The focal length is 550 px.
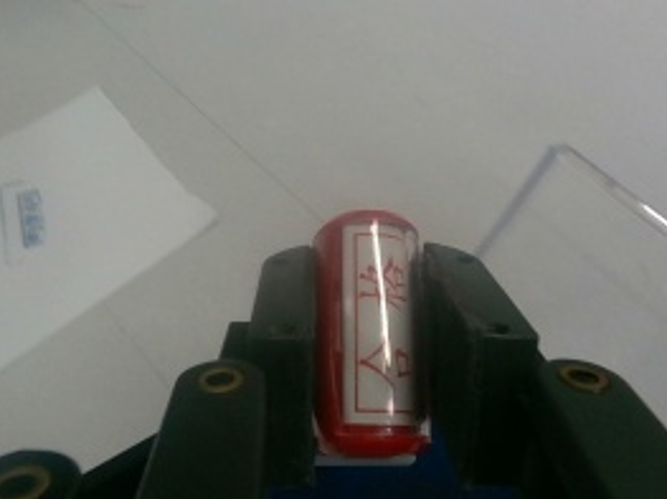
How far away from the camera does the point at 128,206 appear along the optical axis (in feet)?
0.784

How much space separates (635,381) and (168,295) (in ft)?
0.595

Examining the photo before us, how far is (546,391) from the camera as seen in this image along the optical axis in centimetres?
6.8

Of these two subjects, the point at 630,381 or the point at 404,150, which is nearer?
the point at 630,381

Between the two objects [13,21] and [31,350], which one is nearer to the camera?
[31,350]

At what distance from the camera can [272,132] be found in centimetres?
26.5

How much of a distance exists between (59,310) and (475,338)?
0.614 ft

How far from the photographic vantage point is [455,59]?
29.9 centimetres

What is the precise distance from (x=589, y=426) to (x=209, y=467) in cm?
4.2

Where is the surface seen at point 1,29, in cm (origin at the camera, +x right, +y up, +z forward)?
(-18.2, 12.1, 29.8)

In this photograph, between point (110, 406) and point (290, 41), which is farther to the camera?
point (290, 41)

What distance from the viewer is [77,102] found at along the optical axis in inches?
10.68

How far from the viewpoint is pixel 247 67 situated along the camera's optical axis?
0.289 meters

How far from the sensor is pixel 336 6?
0.320m

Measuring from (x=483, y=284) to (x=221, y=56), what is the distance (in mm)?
246

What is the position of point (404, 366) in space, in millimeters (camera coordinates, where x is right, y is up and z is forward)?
(11, -19, 89)

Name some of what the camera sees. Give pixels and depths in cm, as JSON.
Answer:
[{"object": "red cylindrical stamp", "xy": [366, 338], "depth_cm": 9.0}]

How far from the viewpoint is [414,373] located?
0.089m
